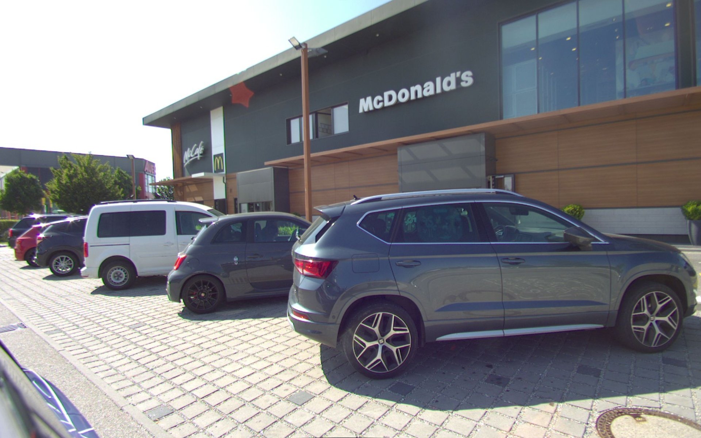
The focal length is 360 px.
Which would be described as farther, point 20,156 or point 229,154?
point 20,156

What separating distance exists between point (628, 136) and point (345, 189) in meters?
11.3

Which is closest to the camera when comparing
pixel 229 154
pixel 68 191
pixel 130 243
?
pixel 130 243

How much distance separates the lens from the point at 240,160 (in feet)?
79.4

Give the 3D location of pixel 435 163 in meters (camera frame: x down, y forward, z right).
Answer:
(-2.04, 13.99, 3.46)

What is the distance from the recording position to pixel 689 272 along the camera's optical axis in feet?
11.0

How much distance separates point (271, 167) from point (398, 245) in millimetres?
19786

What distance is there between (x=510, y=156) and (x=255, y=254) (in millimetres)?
11034

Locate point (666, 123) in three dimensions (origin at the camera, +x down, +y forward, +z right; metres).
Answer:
(-2.65, 10.59, 9.34)

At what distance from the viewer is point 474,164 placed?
13038 millimetres

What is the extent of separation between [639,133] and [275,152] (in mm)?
16986

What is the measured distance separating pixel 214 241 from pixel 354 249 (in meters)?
3.29

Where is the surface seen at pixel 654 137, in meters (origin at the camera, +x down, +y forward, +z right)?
(-2.29, 10.74, 9.12)

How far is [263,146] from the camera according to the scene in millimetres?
22581

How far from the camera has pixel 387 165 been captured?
1679 centimetres

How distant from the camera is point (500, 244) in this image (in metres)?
3.35

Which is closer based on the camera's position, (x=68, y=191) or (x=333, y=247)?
(x=333, y=247)

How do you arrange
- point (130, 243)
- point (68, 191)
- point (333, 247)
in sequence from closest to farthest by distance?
1. point (333, 247)
2. point (130, 243)
3. point (68, 191)

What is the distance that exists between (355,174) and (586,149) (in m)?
9.57

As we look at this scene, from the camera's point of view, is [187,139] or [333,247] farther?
[187,139]

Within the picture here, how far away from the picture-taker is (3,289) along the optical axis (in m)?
8.59

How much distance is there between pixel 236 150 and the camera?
2450 centimetres

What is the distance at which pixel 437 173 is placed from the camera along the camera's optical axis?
13992mm
